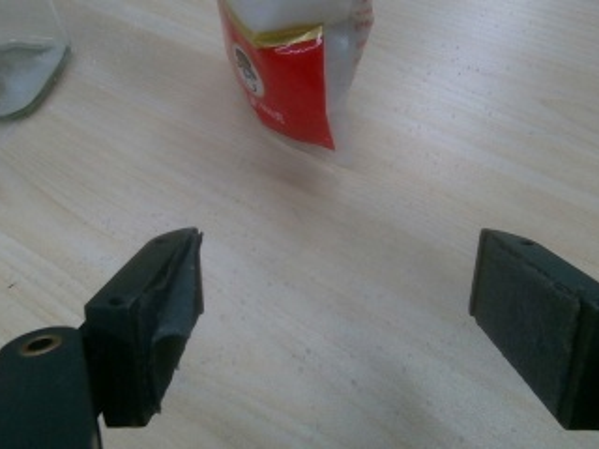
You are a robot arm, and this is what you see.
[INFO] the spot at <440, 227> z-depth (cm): 16
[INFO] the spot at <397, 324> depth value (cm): 14
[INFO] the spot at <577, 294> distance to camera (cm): 7
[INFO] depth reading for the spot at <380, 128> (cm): 20
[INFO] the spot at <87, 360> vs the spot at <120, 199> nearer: spot at <87, 360>
